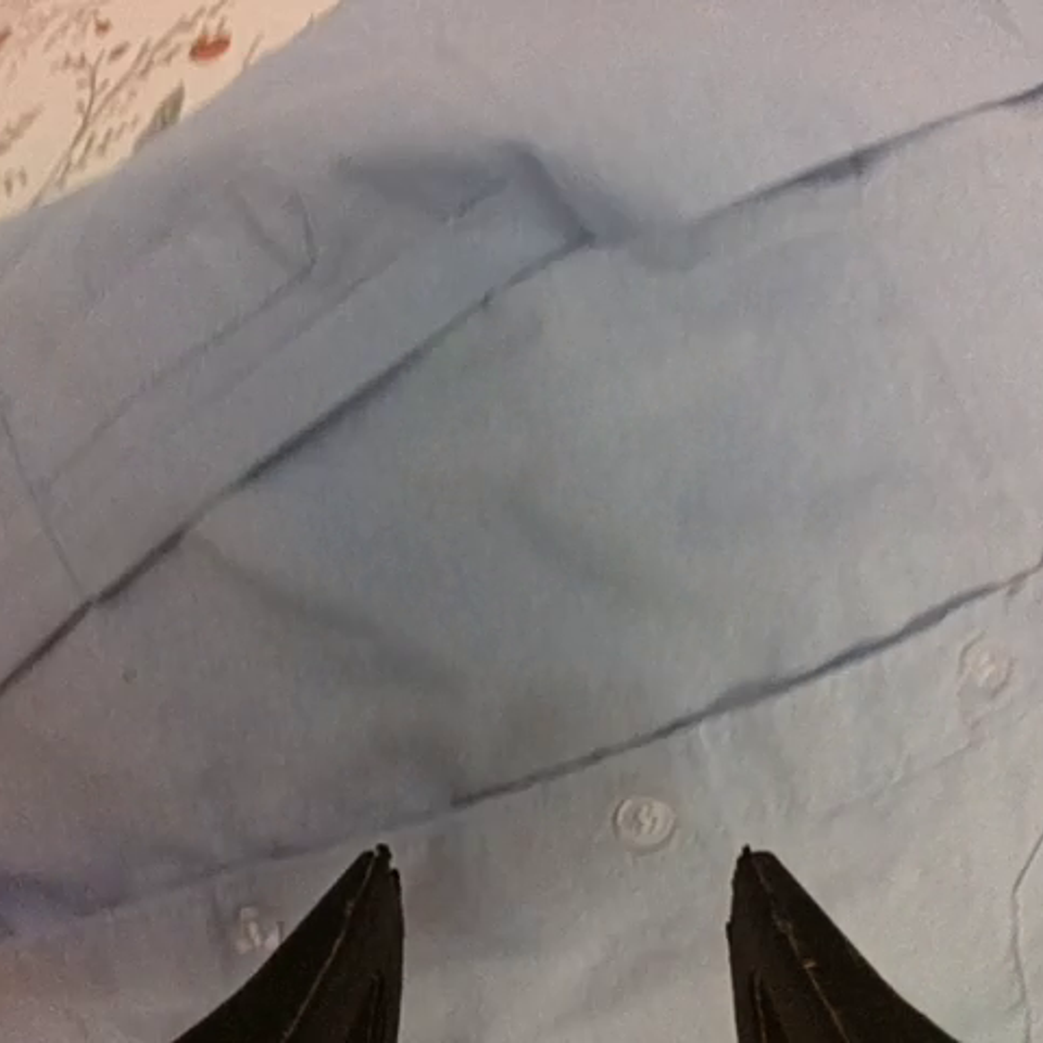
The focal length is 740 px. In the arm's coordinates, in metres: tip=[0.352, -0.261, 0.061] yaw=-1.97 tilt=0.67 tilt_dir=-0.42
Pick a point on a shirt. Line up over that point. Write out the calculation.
Shirt: pixel (583, 450)
Spot straight below the gripper: (564, 818)
Error right in the image: about 0.004 m
Error up in the image: about 0.078 m
Image right, in the arm's axes = (cos(yaw), sin(yaw)) = (cos(-1.97), sin(-1.97)) = (-0.389, -0.921)
Image up, in the arm's axes = (-sin(yaw), cos(yaw)) = (0.921, -0.389)
Move = error right * image right + error up * image up = 0.004 * (-0.389, -0.921) + 0.078 * (0.921, -0.389) = (0.070, -0.034) m
Target = tip + move = (0.352, -0.261) + (0.070, -0.034) = (0.422, -0.295) m
Distance to move = sqrt(0.070^2 + (-0.034)^2) = 0.078 m
Lined up to begin with (within 0.02 m)? 0.078 >= 0.02, so no
